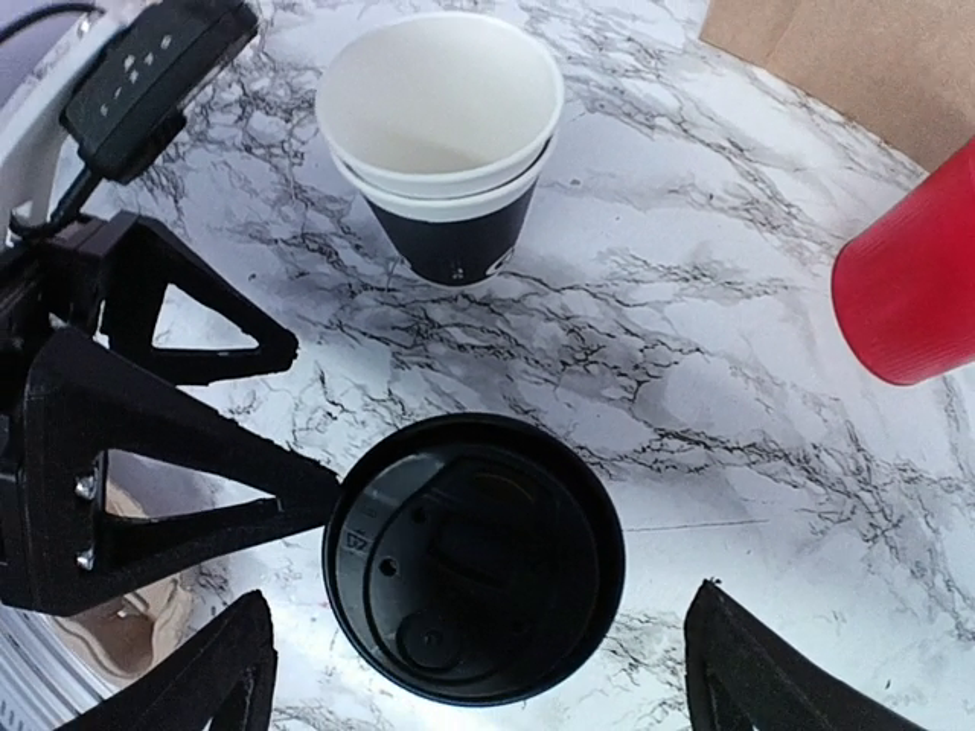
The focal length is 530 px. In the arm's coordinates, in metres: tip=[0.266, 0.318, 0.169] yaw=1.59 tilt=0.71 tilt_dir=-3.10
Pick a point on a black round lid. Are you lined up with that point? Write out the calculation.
Black round lid: at (476, 536)
Going straight down, the gripper lands at: (482, 594)
Error right in the image ~ -0.002 m
Error up in the image ~ 0.016 m
Image right, in the arm's axes = (cos(yaw), sin(yaw)) = (cos(1.59), sin(1.59)) = (-0.019, 1.000)
Image up, in the arm's axes = (-sin(yaw), cos(yaw)) = (-1.000, -0.019)
Move = error right * image right + error up * image up = -0.002 * (-0.019, 1.000) + 0.016 * (-1.000, -0.019) = (-0.016, -0.002) m
Goal = tip + move = (0.266, 0.318) + (-0.016, -0.002) = (0.250, 0.316) m
Distance to move = sqrt((-0.016)**2 + (-0.002)**2) = 0.016 m
Lined up (within 0.02 m)? 0.016 < 0.02, so yes
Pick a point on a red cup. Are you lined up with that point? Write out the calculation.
Red cup: at (905, 273)
Going straight down, the gripper lands at: (482, 594)
Error right in the image ~ 0.224 m
Error up in the image ~ 0.122 m
Image right, in the arm's axes = (cos(yaw), sin(yaw)) = (cos(1.59), sin(1.59)) = (-0.019, 1.000)
Image up, in the arm's axes = (-sin(yaw), cos(yaw)) = (-1.000, -0.019)
Move = error right * image right + error up * image up = 0.224 * (-0.019, 1.000) + 0.122 * (-1.000, -0.019) = (-0.126, 0.222) m
Goal = tip + move = (0.266, 0.318) + (-0.126, 0.222) = (0.140, 0.540) m
Distance to move = sqrt((-0.126)**2 + 0.222**2) = 0.255 m
Lined up (within 0.02 m)? 0.255 >= 0.02, so no
